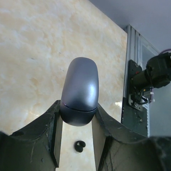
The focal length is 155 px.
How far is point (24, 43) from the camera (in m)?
0.366
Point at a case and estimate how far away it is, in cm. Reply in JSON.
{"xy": [79, 89], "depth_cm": 10.5}
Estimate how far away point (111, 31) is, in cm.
60.9
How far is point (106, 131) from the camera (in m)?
0.077
